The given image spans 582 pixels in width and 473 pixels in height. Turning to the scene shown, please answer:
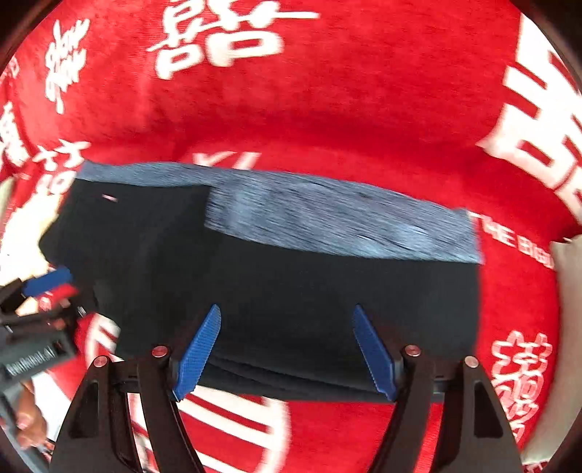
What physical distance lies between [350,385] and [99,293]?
27.3 centimetres

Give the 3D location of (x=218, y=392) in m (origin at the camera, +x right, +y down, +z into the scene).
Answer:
(-0.055, 0.118, 0.151)

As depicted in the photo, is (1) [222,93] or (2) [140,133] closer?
(1) [222,93]

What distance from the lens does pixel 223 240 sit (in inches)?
7.47

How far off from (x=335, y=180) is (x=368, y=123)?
0.226 feet

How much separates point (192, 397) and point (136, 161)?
1.114ft

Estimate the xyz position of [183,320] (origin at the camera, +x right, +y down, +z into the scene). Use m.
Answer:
(-0.086, 0.061, 0.168)

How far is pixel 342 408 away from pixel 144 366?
0.479 feet

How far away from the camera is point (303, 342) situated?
147mm

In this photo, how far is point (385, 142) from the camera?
0.641ft

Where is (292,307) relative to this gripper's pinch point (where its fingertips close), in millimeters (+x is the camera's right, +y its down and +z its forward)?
(4, 7, 30)

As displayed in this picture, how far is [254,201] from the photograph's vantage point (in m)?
0.19

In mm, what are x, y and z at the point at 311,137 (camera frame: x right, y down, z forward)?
(27, -119, 220)

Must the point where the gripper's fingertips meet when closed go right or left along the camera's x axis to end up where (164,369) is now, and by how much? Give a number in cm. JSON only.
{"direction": "left", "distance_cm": 4.5}

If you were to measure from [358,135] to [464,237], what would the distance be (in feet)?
0.48

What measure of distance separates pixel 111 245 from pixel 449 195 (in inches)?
15.65

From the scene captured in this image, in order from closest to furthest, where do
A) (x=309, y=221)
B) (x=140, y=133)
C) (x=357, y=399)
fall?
(x=357, y=399) → (x=309, y=221) → (x=140, y=133)

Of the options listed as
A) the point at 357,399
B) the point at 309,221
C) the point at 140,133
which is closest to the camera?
the point at 357,399

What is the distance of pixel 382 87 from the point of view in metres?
0.14

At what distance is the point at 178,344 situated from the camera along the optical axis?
76 mm

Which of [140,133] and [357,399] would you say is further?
[140,133]

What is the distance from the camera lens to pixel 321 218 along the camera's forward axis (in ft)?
0.59

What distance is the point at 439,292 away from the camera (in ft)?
0.48

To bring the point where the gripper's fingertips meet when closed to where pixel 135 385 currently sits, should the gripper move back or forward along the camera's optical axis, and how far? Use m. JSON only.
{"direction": "back", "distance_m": 0.072}

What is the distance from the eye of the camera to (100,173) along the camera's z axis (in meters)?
0.26

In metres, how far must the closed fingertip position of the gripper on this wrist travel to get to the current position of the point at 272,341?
0.04

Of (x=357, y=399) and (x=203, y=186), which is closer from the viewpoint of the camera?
(x=357, y=399)
